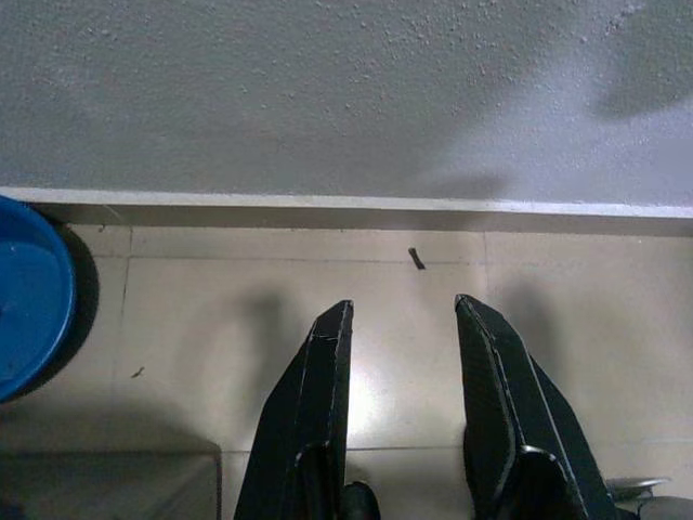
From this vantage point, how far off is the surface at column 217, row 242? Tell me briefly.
Roughly 0.709m from the viewpoint.
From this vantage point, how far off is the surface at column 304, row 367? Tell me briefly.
Roughly 0.083m from the viewpoint.
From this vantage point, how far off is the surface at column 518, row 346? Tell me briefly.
Roughly 0.084m from the viewpoint.
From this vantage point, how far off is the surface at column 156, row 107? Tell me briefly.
Roughly 0.405m from the viewpoint.
